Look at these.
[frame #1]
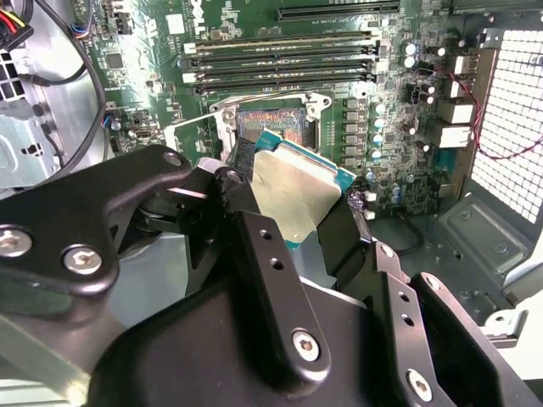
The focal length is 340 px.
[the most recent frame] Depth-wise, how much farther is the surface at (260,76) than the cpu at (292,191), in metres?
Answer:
The surface at (260,76) is 0.13 metres farther back.
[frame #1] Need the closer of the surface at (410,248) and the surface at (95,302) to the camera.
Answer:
That would be the surface at (95,302).
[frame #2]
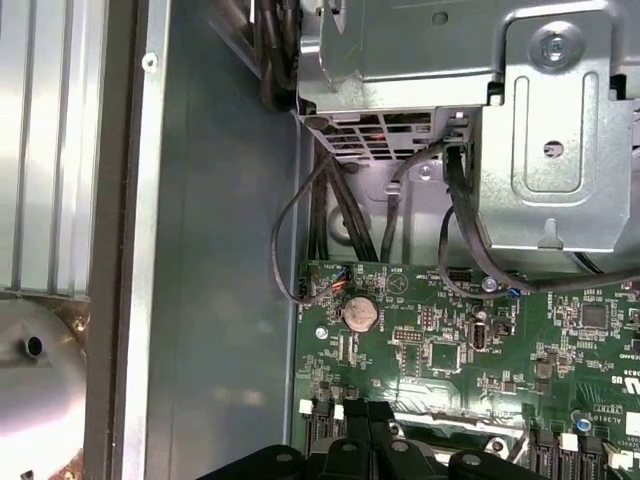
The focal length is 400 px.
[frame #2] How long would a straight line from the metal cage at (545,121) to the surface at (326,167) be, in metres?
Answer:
About 0.13 metres, straight-line.
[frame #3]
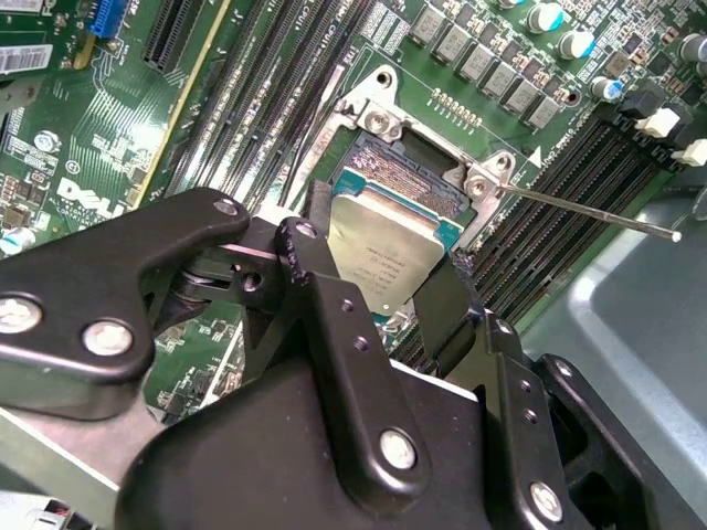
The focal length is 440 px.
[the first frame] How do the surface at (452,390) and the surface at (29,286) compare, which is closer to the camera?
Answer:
The closer one is the surface at (29,286).
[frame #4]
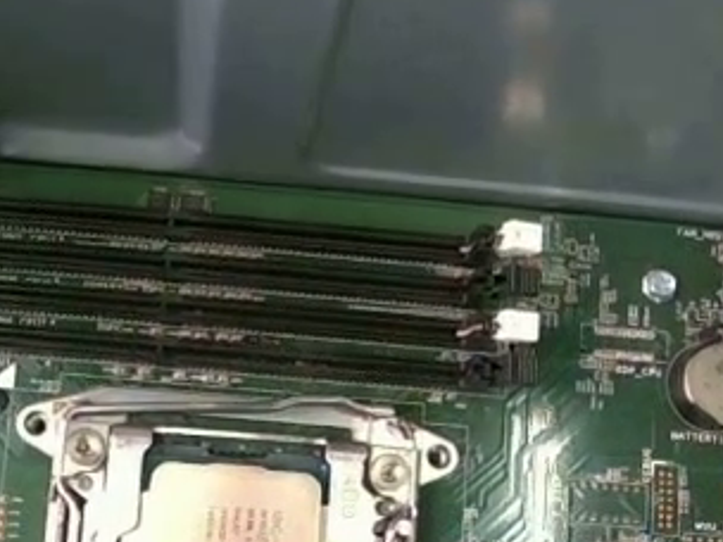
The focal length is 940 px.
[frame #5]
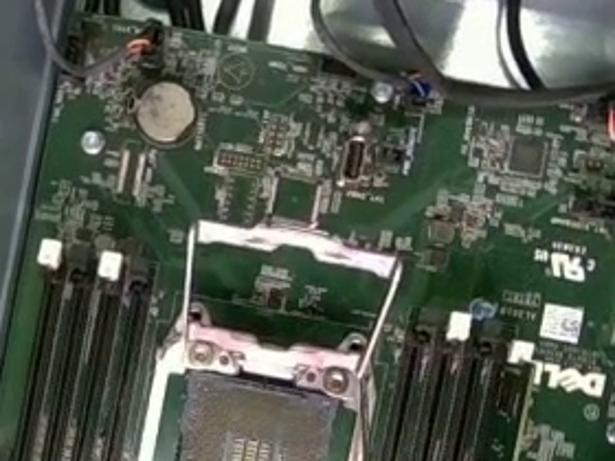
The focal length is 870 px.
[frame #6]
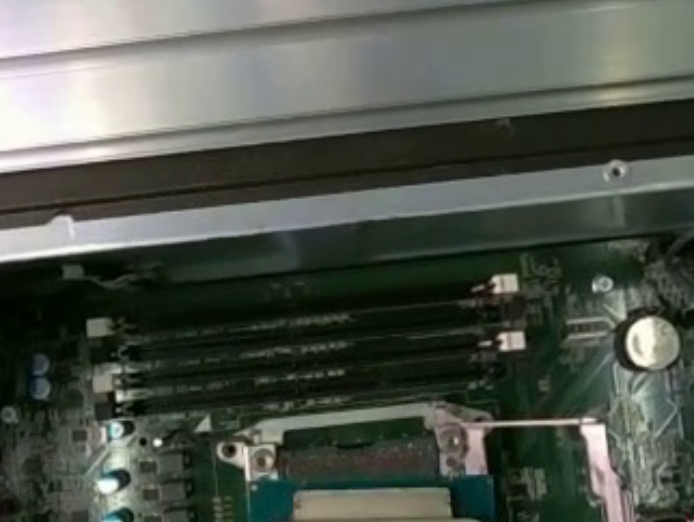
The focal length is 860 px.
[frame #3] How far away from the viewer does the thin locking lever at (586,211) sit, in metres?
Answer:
The depth is 0.13 metres.
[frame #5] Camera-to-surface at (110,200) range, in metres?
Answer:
It's about 0.30 metres away.
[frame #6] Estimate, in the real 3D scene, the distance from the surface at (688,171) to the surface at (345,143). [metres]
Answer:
Approximately 0.07 metres.
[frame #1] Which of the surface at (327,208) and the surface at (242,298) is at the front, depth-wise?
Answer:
It looks like the surface at (242,298) is nearer.
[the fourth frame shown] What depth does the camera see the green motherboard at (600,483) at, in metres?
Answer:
The camera is 0.23 metres from the green motherboard at (600,483).
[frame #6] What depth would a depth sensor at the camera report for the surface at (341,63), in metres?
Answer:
The depth is 0.35 metres.
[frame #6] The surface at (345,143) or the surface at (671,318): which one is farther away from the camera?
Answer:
My answer is the surface at (671,318).
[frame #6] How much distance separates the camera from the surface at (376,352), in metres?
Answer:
The depth is 0.32 metres.
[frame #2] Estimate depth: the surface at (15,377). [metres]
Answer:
Around 0.26 metres.
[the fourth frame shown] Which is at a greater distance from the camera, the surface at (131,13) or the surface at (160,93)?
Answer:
The surface at (160,93) lies farther out.
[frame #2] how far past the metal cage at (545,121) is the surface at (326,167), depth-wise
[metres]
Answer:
0.11 metres farther.
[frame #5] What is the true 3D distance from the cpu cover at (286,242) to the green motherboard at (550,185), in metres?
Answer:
Best guess: 0.09 metres.
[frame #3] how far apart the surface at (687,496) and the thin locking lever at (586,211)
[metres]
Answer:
Approximately 0.09 metres.
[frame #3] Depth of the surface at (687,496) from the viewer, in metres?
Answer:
It's about 0.12 metres away.
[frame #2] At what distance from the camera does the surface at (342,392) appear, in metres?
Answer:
Its depth is about 0.24 metres.
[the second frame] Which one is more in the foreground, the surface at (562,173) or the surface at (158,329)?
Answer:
The surface at (158,329) is closer.
